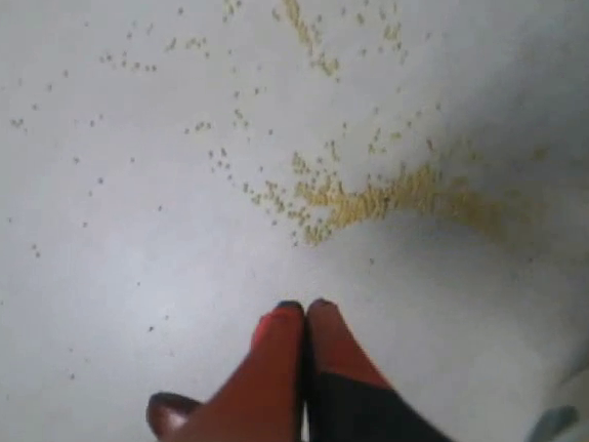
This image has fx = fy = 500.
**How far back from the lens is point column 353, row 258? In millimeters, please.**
approximately 166mm

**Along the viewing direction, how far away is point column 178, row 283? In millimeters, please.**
approximately 187mm

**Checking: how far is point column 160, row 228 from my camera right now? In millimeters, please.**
approximately 183mm

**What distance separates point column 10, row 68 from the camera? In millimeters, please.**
approximately 181mm

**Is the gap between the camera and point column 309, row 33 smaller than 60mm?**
nope

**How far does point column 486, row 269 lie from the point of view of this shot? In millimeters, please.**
approximately 155mm

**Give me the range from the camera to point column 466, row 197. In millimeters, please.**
approximately 150mm

